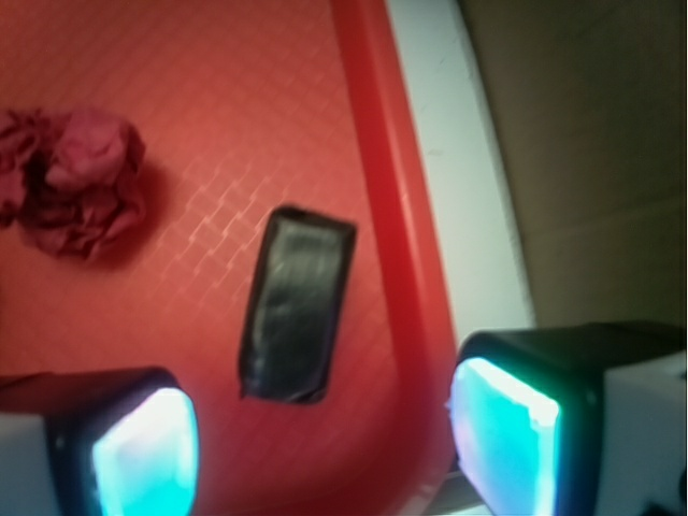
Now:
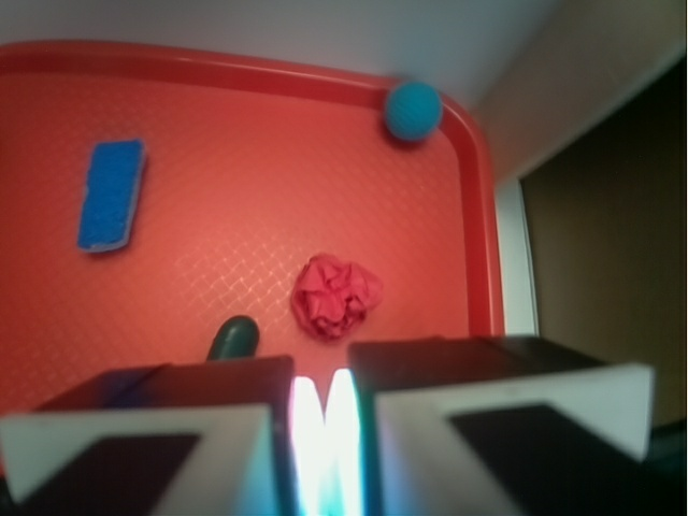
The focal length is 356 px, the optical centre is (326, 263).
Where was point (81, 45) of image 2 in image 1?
out of view
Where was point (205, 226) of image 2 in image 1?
out of view
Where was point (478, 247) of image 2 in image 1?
[358, 57]
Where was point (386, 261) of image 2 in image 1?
[195, 113]
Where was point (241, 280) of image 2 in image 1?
out of view
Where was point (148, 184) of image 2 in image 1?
out of view
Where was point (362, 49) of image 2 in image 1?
out of view
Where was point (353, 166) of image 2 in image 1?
out of view
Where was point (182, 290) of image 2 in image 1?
out of view
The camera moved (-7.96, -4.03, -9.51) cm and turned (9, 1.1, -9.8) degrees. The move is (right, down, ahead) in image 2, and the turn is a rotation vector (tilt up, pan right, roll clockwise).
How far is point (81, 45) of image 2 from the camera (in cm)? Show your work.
Same point in image 1: out of view, so can't triangulate
Depth: about 21.6 cm
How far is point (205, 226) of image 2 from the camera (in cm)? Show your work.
Same point in image 1: out of view, so can't triangulate
Depth: about 21.1 cm
